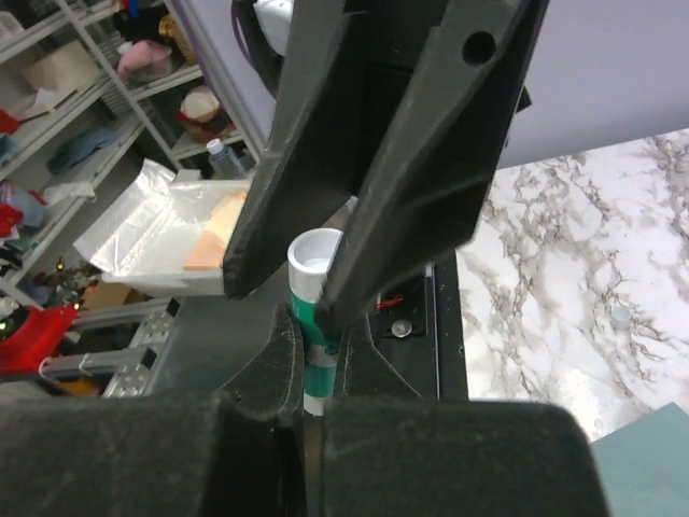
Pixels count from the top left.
For pixel <292, 291> and pixel <616, 110>, whose distance to the camera is larger? Reply in plain English. Pixel <616, 110> sits farther back.
What's the spatial distance between pixel <292, 291> and pixel <349, 236>? Reply in plain English. Approximately 2.9 centimeters.
How much is the distance from pixel <173, 61> to pixel <666, 71>? Reply in plain English. It comes to 220.7 centimeters.
how far pixel <33, 26> from pixel <616, 110>
Reply in plain English. My estimate is 252.2 centimeters.
How far is pixel <33, 26> from where the picture was taken? Reply in plain English. The depth is 202.1 centimeters.
